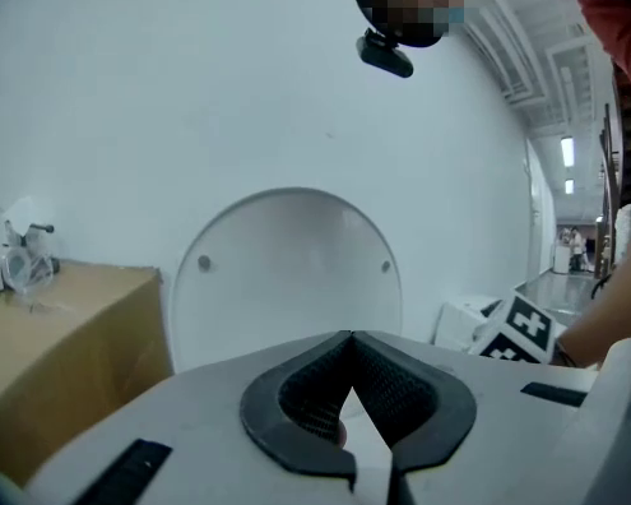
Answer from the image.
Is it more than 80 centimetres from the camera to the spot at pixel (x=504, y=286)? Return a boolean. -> true
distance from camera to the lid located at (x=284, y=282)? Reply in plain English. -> 27.0 centimetres.
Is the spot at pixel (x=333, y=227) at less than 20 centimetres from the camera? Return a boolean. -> false
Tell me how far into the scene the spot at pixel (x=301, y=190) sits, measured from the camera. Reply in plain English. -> I'd say 26.4 centimetres.
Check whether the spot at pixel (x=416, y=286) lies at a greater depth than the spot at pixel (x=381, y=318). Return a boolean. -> true
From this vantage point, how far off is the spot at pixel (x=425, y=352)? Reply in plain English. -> Approximately 7.8 centimetres.
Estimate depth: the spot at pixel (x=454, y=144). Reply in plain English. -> Around 72.0 centimetres.
